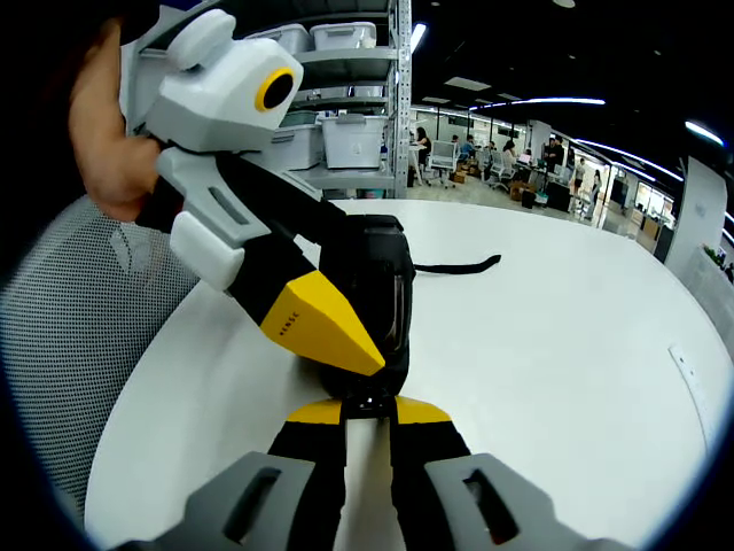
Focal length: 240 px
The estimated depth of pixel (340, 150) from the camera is 0.975 metres.
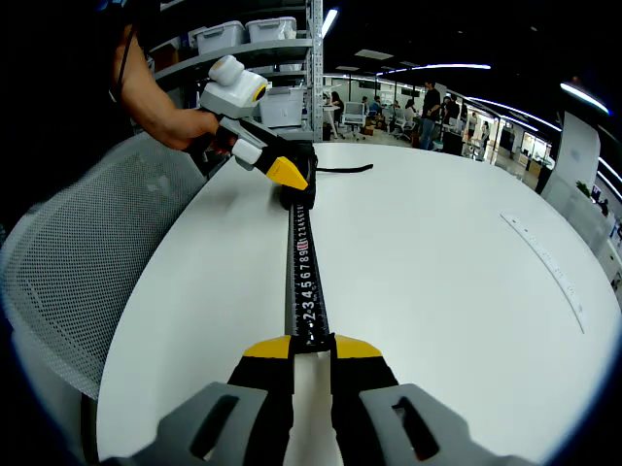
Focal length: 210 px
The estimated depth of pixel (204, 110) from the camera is 0.201 metres.
